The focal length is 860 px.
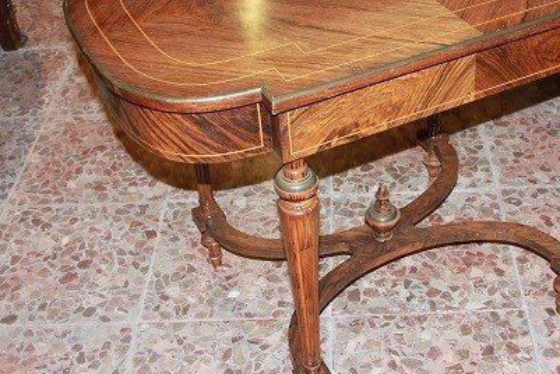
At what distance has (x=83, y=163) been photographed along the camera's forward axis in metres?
2.45

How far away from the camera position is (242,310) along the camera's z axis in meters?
1.97

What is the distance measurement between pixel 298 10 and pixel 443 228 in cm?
71

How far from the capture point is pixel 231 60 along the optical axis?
4.23 ft

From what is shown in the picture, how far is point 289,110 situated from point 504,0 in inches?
17.1

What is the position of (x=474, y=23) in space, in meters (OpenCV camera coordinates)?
(0.31, -0.26, 1.33)

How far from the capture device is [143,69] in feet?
4.23

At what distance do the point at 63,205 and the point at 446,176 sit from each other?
1.00m

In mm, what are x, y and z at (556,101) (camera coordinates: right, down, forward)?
(827, -256, 2495)

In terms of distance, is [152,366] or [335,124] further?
[152,366]

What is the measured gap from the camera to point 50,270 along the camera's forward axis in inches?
83.7

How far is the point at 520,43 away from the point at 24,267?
1335 millimetres

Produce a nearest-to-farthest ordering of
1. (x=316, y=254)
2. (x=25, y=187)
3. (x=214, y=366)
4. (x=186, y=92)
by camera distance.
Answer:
(x=186, y=92) < (x=316, y=254) < (x=214, y=366) < (x=25, y=187)

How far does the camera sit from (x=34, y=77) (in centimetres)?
283

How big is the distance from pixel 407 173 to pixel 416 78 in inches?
39.9

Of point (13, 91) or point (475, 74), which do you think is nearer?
point (475, 74)

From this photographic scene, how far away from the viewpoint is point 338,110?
1.28 m

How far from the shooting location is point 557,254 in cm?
185

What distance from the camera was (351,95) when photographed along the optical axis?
4.18 feet

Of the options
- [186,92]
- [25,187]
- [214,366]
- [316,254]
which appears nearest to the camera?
[186,92]

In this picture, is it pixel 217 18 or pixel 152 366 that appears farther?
pixel 152 366

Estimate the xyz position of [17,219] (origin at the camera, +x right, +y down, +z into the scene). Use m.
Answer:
(-0.66, 0.08, 2.28)

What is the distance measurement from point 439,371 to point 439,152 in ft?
2.00
